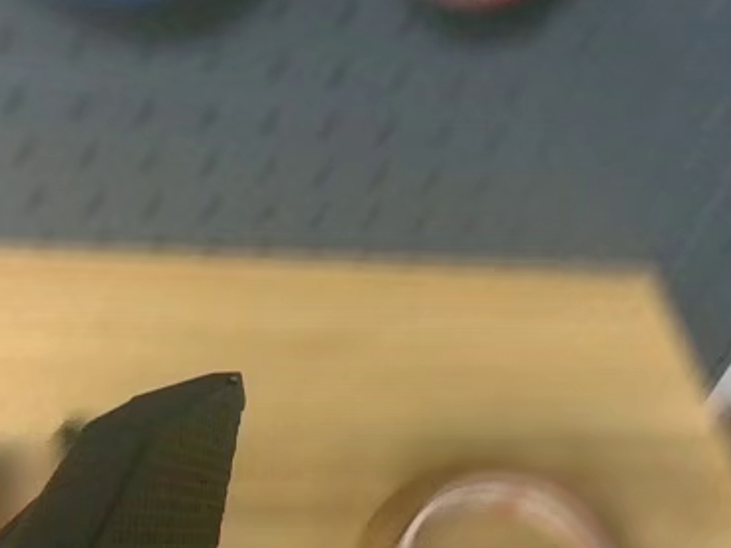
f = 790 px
<question>What's the distance from my viewpoint to the spot at [281, 56]?</question>
<answer>302 mm.</answer>
<question>Is the spot at [567, 88] nearer the camera than the spot at [46, 545], or is it the reverse?</question>
<answer>The spot at [46, 545].</answer>
<question>Tell me if the spot at [531, 215] is beyond 660 mm from the camera. (Y/N)</question>
<answer>N.</answer>
